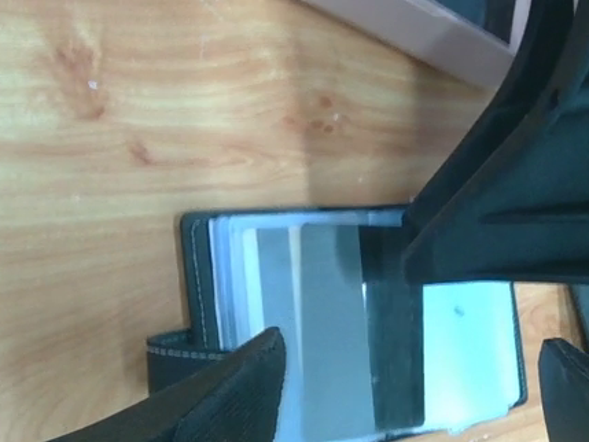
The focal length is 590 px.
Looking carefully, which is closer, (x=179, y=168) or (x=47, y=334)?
(x=47, y=334)

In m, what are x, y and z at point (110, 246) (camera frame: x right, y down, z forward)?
(-0.061, 0.009, 0.218)

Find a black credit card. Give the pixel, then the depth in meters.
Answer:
(396, 360), 0.242 meters

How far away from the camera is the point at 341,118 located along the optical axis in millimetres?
260

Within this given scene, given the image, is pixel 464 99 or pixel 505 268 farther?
pixel 464 99

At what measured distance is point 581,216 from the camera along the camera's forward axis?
0.595 feet

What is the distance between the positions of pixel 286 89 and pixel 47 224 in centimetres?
10.2

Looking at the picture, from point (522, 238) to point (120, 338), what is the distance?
14.2 cm

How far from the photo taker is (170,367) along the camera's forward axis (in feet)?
0.69

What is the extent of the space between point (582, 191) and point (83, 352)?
0.572 ft

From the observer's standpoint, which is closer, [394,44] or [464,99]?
[394,44]

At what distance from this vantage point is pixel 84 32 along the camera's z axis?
0.22 meters

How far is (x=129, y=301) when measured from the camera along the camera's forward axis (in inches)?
8.57

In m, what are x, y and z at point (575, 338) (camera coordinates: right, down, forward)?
(0.156, 0.065, 0.305)

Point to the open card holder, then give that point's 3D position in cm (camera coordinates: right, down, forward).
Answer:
(239,293), at (-1.9, 2.6, 22.3)

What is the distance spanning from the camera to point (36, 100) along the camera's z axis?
0.704 feet

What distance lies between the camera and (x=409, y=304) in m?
0.25

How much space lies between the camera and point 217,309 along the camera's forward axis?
221 mm

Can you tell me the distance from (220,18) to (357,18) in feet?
0.18
